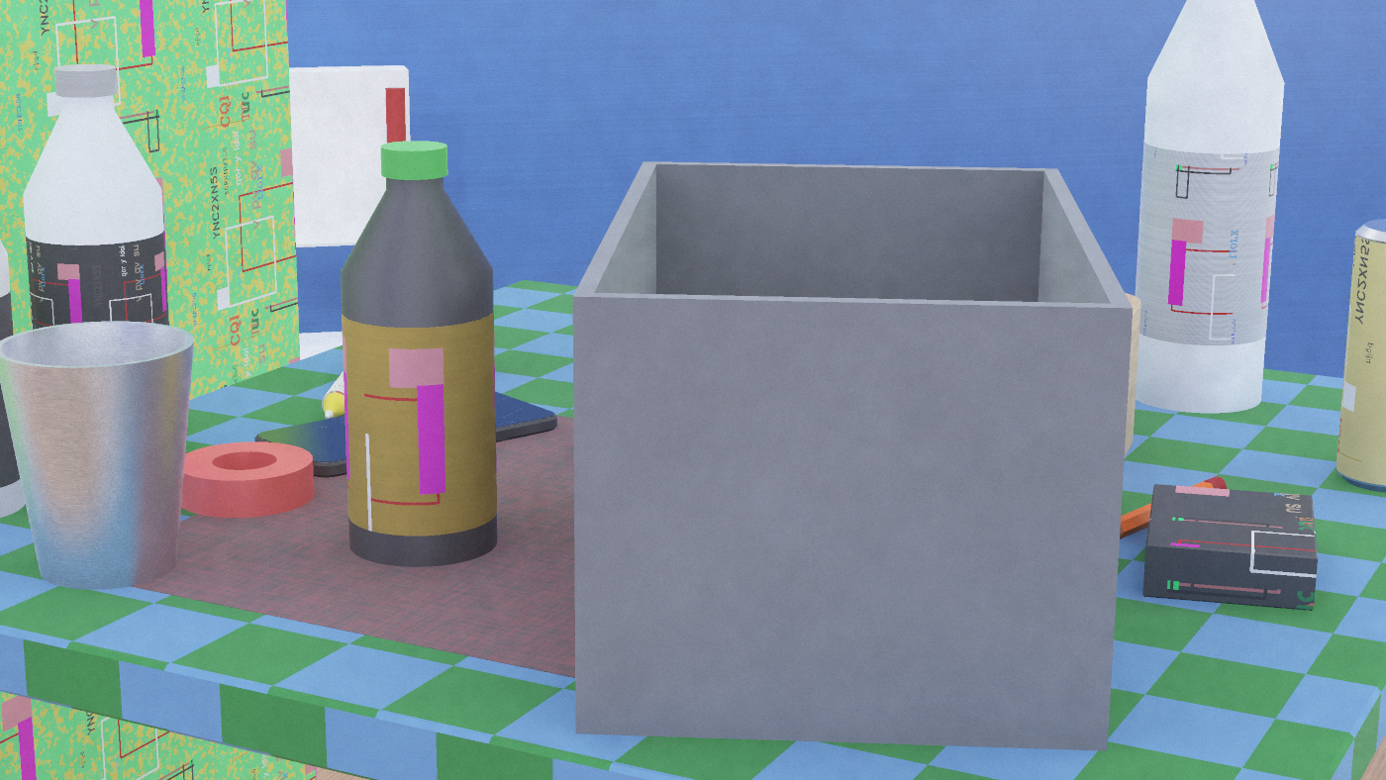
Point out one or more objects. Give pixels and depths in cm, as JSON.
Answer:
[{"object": "bottle", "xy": [419, 373], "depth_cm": 103.0}]

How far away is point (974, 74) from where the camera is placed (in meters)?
3.90

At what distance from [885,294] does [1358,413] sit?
0.26 metres

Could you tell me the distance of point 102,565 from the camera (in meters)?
1.02

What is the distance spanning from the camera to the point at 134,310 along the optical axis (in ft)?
3.80

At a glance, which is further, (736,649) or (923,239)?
(923,239)

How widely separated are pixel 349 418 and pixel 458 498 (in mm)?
62

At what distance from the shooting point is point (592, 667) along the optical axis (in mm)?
864

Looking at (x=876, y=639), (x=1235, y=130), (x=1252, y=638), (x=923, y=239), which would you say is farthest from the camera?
(x=1235, y=130)

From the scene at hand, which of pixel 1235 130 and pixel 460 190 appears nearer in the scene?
pixel 1235 130

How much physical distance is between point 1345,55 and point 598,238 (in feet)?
4.50

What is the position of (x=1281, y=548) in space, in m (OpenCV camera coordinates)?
(0.259, 0.070, 1.010)

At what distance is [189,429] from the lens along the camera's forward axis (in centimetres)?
127.2

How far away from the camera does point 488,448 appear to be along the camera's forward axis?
1062 mm

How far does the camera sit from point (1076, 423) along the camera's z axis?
828mm

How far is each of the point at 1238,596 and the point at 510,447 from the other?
1.356ft

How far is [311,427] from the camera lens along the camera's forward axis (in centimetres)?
124.7

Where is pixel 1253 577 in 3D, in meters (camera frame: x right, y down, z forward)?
(0.246, 0.082, 1.008)
